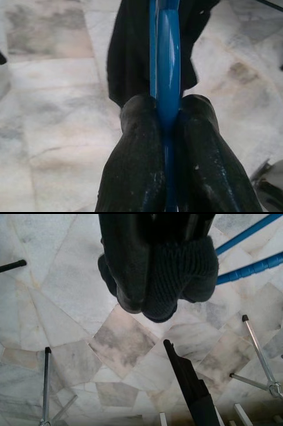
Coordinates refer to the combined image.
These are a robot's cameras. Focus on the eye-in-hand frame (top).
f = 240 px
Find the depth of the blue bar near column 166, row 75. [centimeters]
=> The distance from the camera to the blue bar near column 166, row 75 is 8.3 centimeters.
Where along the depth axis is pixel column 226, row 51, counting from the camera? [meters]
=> The range from the camera to pixel column 226, row 51 is 0.893 meters.
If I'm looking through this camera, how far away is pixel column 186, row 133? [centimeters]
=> The distance between the lens and pixel column 186, row 133 is 7.1 centimeters.
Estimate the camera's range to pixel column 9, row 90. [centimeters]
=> In camera coordinates, pixel column 9, row 90 has a depth of 80.6 centimeters.
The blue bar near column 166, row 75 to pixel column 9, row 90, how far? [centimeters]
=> In the real scene, the blue bar near column 166, row 75 and pixel column 9, row 90 are separated by 85.7 centimeters, point to point.
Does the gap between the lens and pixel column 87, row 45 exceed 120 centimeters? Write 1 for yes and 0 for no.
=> 0
